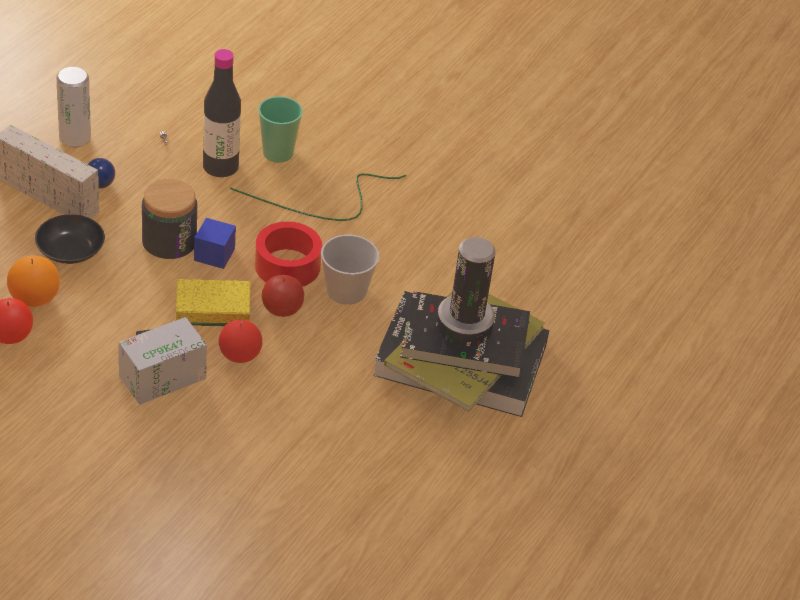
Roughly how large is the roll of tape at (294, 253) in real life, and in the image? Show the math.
True size: about 10.3 cm
Edges: (255, 248), (320, 257)
Size in pixels = sqrt((320 - 255)^2 + (257 - 248)^2) = 66 px
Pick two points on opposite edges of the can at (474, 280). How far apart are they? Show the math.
True size: about 5.1 cm
Edges: (455, 277), (489, 283)
Size in pixels = sqrt((489 - 455)^2 + (283 - 277)^2) = 35 px
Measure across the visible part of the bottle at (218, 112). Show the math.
True size: about 5.8 cm
Edges: (204, 112), (240, 113)
Size in pixels = sqrt((240 - 204)^2 + (113 - 112)^2) = 36 px
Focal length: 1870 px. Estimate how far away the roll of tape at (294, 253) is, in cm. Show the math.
Distance = focal length * true size / size in pixels = 1870 * 10.3 / 66 = 291.8 cm
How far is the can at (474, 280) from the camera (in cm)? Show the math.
Distance = focal length * true size / size in pixels = 1870 * 5.1 / 35 = 272.5 cm
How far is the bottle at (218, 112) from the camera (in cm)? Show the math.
Distance = focal length * true size / size in pixels = 1870 * 5.8 / 36 = 301.3 cm
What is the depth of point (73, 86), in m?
3.034
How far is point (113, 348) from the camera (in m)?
2.805
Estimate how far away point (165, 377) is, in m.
2.721
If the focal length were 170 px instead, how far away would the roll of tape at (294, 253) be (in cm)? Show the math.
Distance = focal length * true size / size in pixels = 170 * 10.3 / 66 = 26.5 cm
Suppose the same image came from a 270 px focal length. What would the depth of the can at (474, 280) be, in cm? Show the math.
Distance = focal length * true size / size in pixels = 270 * 5.1 / 35 = 39.3 cm
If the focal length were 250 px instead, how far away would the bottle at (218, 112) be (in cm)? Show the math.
Distance = focal length * true size / size in pixels = 250 * 5.8 / 36 = 40.3 cm
